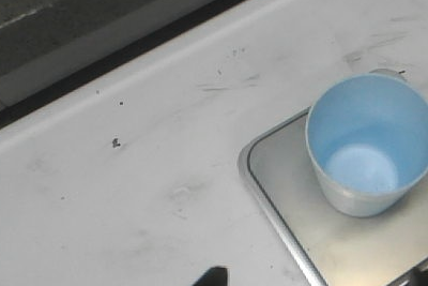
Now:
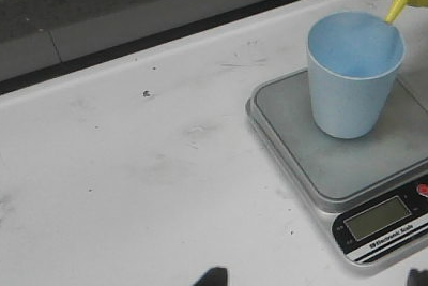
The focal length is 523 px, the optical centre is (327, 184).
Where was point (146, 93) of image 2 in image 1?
[115, 142]
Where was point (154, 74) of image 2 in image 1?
[122, 112]
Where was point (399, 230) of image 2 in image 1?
out of view
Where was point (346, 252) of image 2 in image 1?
out of view
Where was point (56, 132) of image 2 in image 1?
[15, 209]
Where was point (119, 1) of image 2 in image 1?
[60, 37]
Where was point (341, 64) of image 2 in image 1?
[353, 123]
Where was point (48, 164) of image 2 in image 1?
[12, 257]
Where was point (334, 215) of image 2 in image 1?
out of view
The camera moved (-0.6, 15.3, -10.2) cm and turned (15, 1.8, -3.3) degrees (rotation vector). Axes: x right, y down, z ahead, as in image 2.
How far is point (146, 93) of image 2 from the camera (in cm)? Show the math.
Match in image 1: (115, 142)
Lens distortion: small
Corrected for the turn = (115, 142) rotated by (-15, -1.8, 3.3) degrees = (92, 267)
Disparity in y = 267 - 93 = 174 px
Pixels from centre = 267 - 184 = 83 px
Depth = (focal length * move down - pixels from centre * move ahead) / disparity = (523 * 15.3 - 83 * (-10.2)) / 174 = (8001.9 - (-846.6)) / 174 = 8848.5 / 174 = 50.9 cm
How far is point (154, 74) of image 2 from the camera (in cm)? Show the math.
Match in image 1: (122, 112)
Lens distortion: small
Corrected for the turn = (122, 112) rotated by (-15, -1.8, 3.3) degrees = (104, 237)
Disparity in y = 237 - 74 = 163 px
Pixels from centre = 237 - 184 = 53 px
Depth = (focal length * move down - pixels from centre * move ahead) / disparity = (523 * 15.3 - 53 * (-10.2)) / 163 = (8001.9 - (-540.6)) / 163 = 8542.5 / 163 = 52.4 cm
